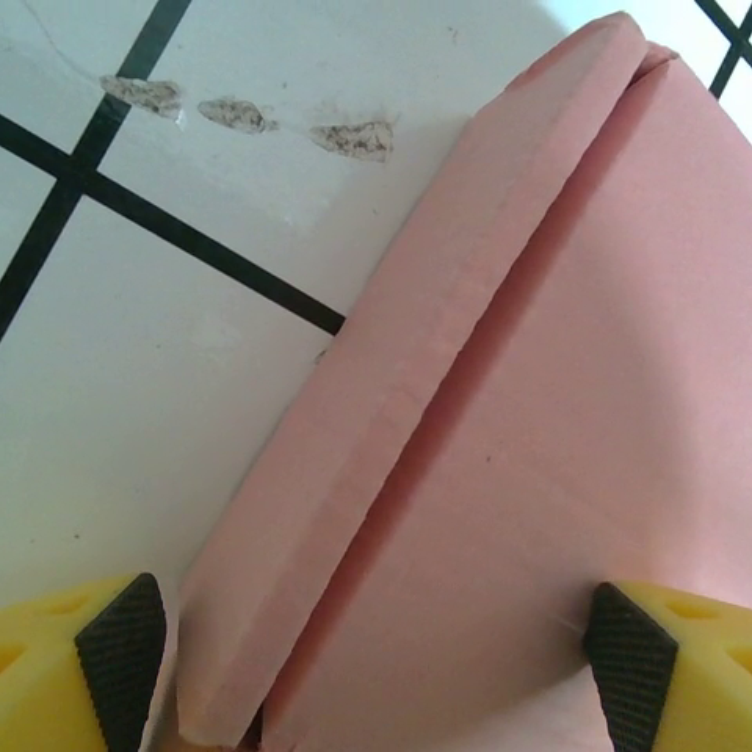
Straight-line range from the fingertips to the pink paper box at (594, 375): 4.7cm.
